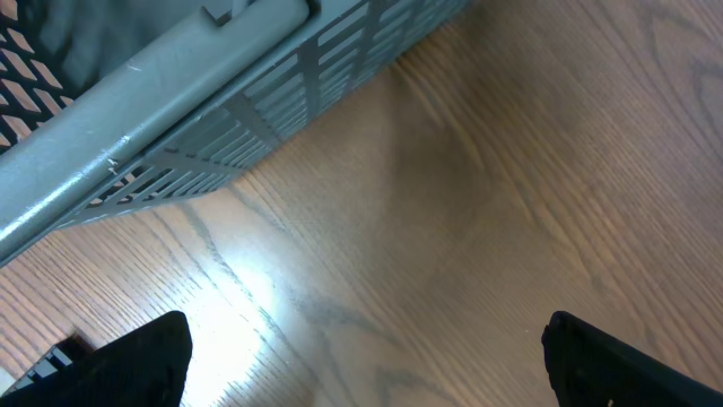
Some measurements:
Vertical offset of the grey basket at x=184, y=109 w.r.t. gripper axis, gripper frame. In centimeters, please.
5.5 centimeters up.
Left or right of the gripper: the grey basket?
Left.
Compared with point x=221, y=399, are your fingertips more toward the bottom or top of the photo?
Top.
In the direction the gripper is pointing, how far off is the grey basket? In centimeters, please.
About 1.2 centimeters.
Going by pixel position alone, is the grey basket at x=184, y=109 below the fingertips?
No.
